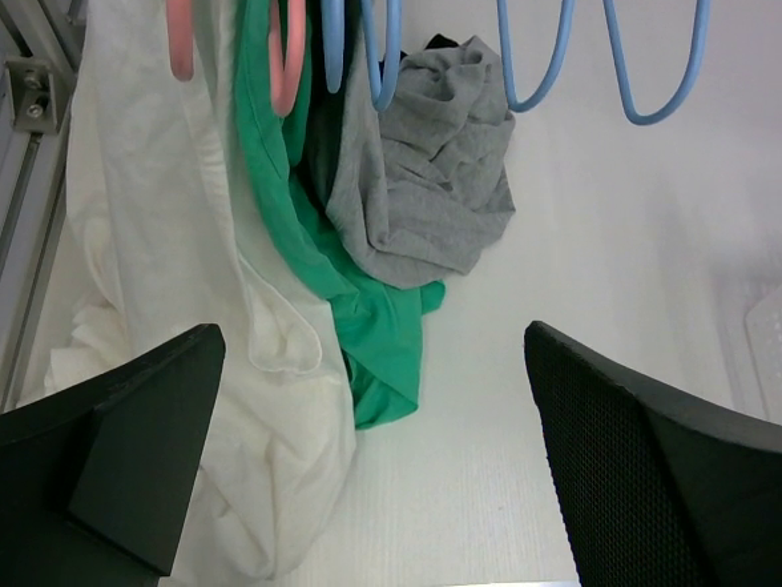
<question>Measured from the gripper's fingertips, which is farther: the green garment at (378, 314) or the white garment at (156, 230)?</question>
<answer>The green garment.</answer>
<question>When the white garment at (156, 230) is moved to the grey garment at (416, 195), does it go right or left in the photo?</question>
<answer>Right.</answer>
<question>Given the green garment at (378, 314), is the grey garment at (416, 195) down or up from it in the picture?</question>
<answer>Up.</answer>
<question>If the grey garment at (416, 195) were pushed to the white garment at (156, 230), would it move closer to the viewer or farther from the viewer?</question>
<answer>Closer.</answer>
